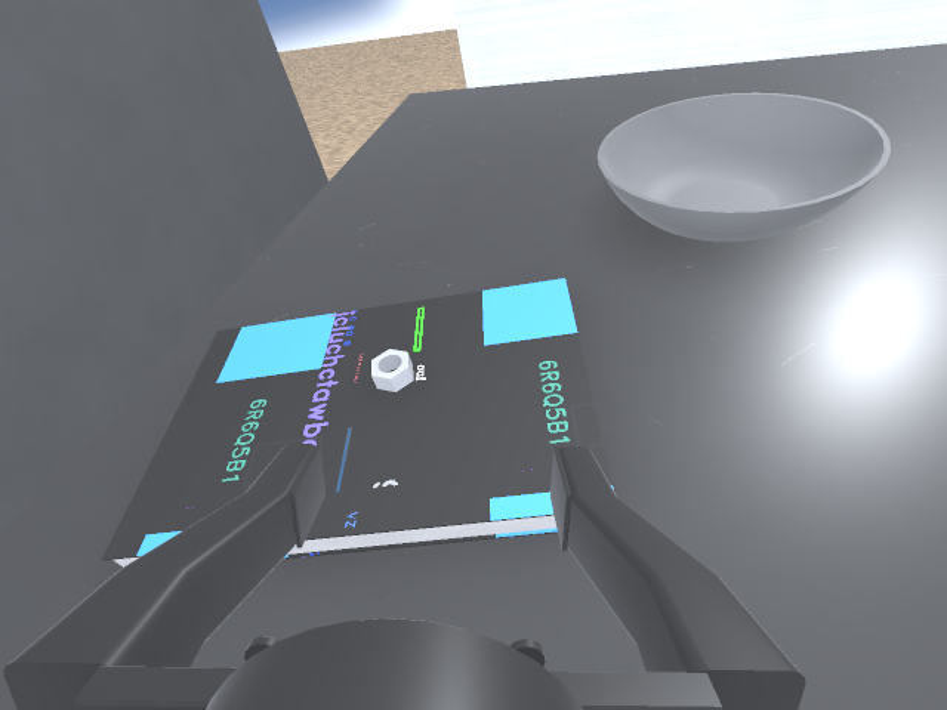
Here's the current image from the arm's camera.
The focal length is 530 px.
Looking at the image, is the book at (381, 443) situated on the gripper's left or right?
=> left
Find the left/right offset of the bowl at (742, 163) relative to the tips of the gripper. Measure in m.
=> 0.198 m to the right
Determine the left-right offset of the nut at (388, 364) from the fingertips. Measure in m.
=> 0.035 m to the left
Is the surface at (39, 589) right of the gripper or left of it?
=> left
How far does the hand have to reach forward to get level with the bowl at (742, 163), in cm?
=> 27.3 cm
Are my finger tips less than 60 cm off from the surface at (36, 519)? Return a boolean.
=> true
